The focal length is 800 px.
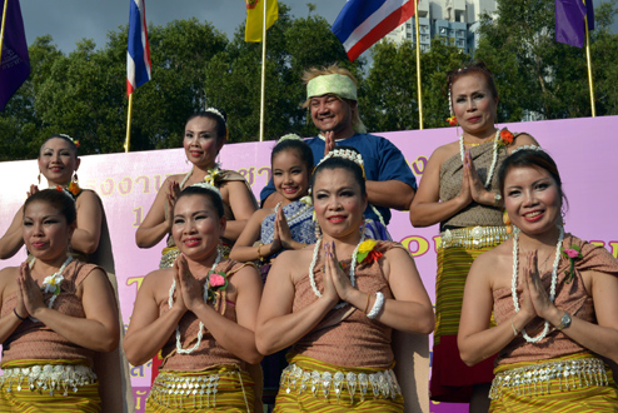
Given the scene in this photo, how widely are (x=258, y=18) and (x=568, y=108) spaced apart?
17.1 m

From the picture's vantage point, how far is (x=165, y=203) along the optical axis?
432 centimetres

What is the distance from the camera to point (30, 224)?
3575mm

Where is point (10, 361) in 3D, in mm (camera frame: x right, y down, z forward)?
(-1264, 654, 3422)

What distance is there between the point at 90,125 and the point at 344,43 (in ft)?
61.6

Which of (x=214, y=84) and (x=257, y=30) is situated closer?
(x=257, y=30)

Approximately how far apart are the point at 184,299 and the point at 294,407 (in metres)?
0.59

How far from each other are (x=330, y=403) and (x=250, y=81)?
72.2 ft

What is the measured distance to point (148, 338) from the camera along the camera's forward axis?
3225mm

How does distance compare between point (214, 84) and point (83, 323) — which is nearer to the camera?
point (83, 323)

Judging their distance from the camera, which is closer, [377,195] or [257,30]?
[377,195]

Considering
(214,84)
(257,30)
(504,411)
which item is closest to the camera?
(504,411)

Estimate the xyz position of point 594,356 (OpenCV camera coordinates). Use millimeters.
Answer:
(1056, 552, 2956)

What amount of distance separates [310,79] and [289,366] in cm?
162

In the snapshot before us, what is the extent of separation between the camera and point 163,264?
13.2 ft

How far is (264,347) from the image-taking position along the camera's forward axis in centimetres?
306

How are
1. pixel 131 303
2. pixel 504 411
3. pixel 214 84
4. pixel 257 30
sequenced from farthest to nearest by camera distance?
1. pixel 214 84
2. pixel 257 30
3. pixel 131 303
4. pixel 504 411

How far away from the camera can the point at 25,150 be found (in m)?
27.1

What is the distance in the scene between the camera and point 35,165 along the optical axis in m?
7.97

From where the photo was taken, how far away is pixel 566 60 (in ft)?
83.9

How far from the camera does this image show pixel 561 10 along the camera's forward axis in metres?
9.58

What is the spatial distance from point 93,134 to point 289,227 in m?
23.1

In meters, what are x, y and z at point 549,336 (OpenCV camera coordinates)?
(0.89, 0.48, 2.96)
